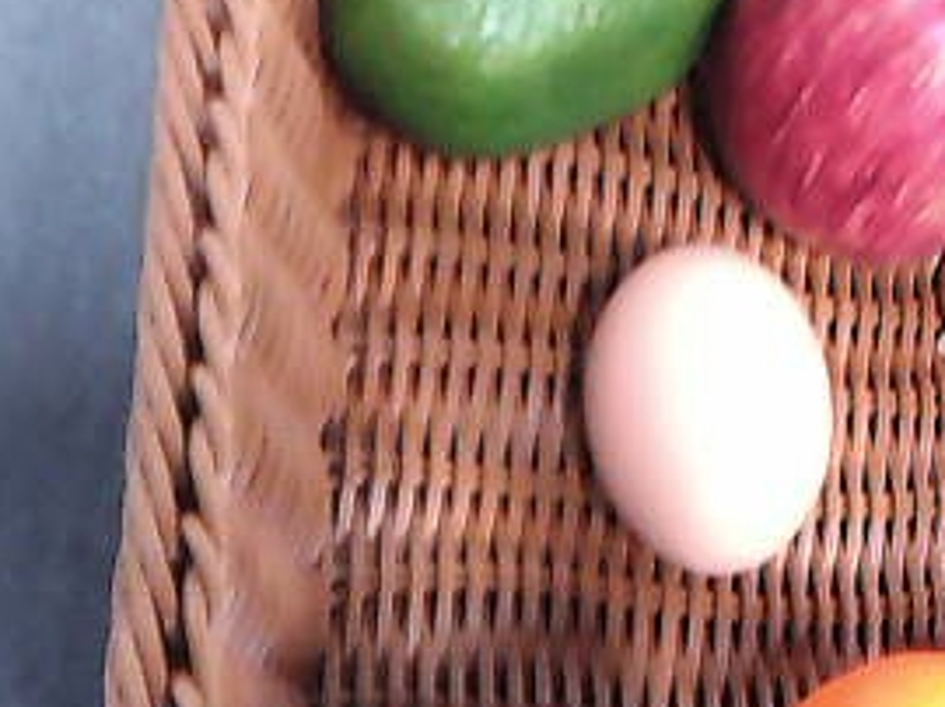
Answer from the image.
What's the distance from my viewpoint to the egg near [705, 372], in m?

The egg near [705, 372] sits about 0.269 m away.

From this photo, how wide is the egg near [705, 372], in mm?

Roughly 43 mm.

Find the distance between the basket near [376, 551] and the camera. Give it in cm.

27.5 cm or so.

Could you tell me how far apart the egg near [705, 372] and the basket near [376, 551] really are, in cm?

roughly 6.5 cm

